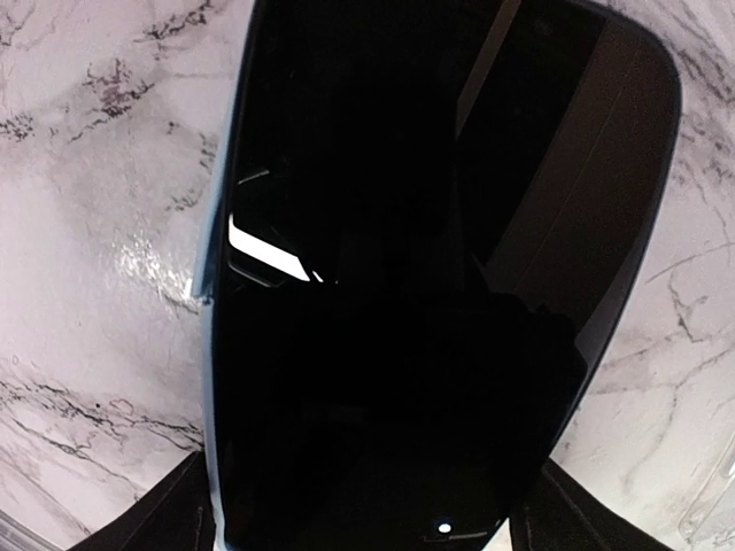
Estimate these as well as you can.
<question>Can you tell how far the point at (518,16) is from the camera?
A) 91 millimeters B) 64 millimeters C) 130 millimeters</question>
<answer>B) 64 millimeters</answer>
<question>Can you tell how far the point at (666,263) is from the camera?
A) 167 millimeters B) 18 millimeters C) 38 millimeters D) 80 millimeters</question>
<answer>D) 80 millimeters</answer>
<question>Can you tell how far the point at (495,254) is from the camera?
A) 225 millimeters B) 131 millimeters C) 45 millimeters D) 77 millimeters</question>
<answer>D) 77 millimeters</answer>
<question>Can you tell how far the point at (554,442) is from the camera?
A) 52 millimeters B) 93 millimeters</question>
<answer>B) 93 millimeters</answer>
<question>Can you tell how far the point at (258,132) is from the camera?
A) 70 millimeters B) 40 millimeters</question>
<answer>A) 70 millimeters</answer>
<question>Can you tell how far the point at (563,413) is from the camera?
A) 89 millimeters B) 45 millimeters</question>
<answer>A) 89 millimeters</answer>
